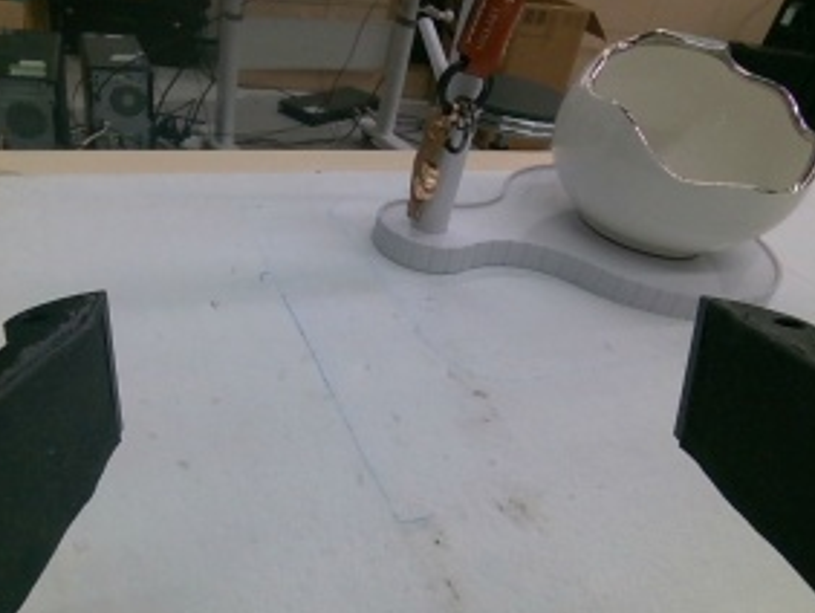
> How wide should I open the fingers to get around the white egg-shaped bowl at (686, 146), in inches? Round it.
approximately 5 in
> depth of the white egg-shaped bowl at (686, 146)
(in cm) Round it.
approximately 39 cm
